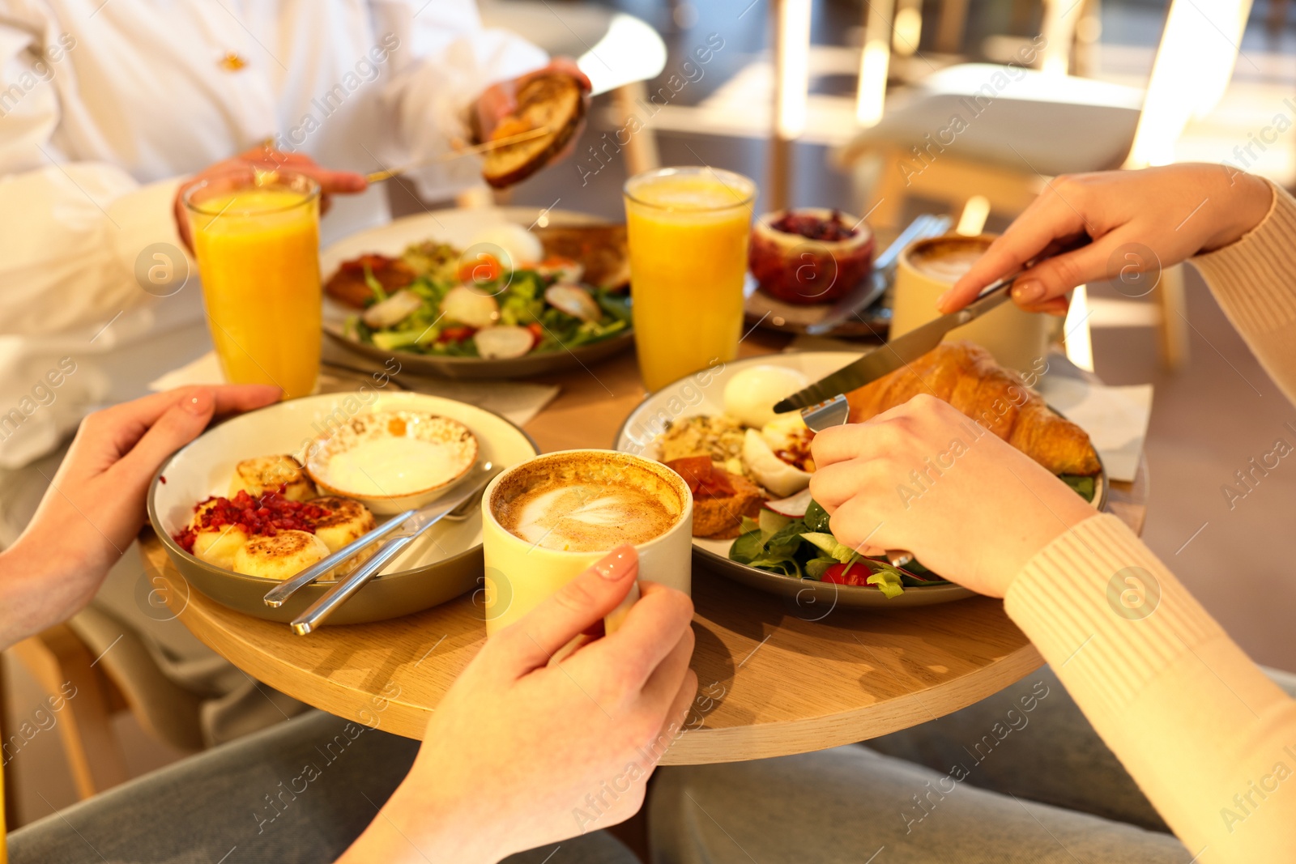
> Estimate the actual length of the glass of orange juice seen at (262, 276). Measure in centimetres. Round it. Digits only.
13
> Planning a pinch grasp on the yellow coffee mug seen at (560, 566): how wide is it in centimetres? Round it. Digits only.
9
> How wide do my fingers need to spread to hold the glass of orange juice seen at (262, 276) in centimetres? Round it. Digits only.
7
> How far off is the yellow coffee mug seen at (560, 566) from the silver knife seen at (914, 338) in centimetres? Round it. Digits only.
27
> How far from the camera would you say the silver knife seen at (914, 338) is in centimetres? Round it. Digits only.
74
